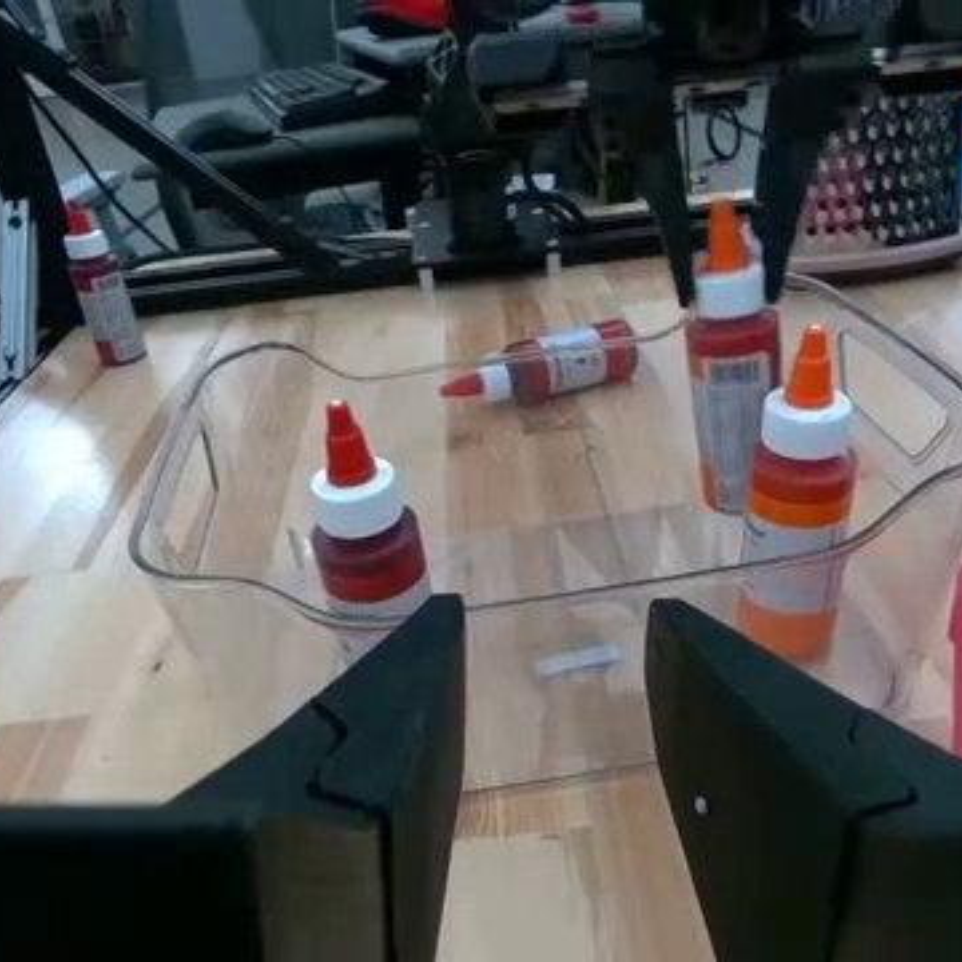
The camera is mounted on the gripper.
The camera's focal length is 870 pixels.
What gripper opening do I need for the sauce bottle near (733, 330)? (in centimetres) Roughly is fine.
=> That'd be about 3 cm.
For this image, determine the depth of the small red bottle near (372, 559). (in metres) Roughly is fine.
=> Roughly 0.26 m.
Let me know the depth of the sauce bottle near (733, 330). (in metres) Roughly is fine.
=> Close to 0.31 m.
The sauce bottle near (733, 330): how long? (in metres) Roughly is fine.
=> around 0.12 m
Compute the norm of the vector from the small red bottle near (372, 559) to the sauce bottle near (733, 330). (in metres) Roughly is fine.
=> Just about 0.16 m.
